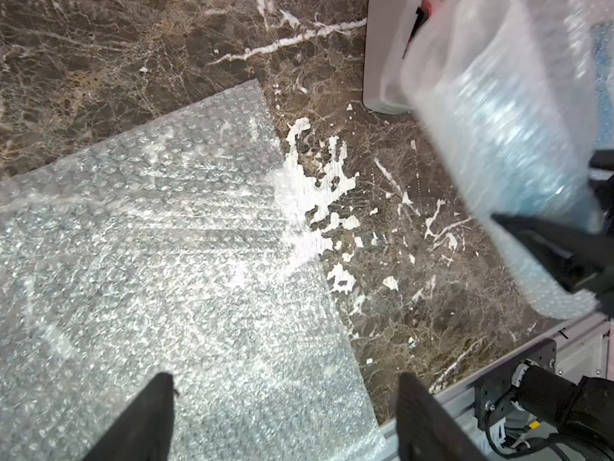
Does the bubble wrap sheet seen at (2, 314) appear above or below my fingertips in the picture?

In the picture, the bubble wrap sheet seen at (2, 314) is above the fingertips.

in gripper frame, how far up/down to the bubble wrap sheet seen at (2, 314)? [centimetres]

The gripper should go 7.3 centimetres down.

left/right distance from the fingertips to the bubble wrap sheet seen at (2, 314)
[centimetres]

Should be 18.0 centimetres left.

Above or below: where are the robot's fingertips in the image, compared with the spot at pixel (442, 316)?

In the image, the robot's fingertips are below the spot at pixel (442, 316).

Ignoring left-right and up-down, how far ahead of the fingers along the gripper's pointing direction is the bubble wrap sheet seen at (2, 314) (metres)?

Roughly 0.101 metres.

